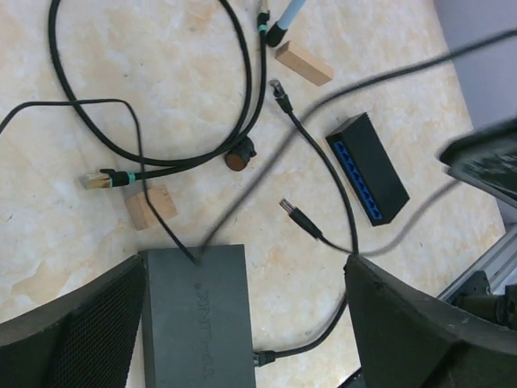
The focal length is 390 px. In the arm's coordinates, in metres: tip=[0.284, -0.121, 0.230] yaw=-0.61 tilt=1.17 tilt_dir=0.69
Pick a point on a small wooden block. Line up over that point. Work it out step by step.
Small wooden block: at (143, 217)
Where the gripper would land: (108, 285)
Offset right in the picture ≈ 0.018 m
Offset up in the picture ≈ 0.055 m
Picture right, in the arm's axes = (cos(yaw), sin(yaw)) = (cos(-0.61), sin(-0.61)) = (0.820, -0.573)
Picture up, in the arm's axes = (-sin(yaw), cos(yaw)) = (0.573, 0.820)
Move = offset right × picture right + offset up × picture up = 0.018 × (0.820, -0.573) + 0.055 × (0.573, 0.820) = (0.046, 0.035) m
New position = tip + move = (0.284, -0.121) + (0.046, 0.035) = (0.330, -0.086) m
Length of the move = √(0.046² + 0.035²) = 0.058 m
Lined up to begin with (within 0.02 m)? 0.058 ≥ 0.02, so no
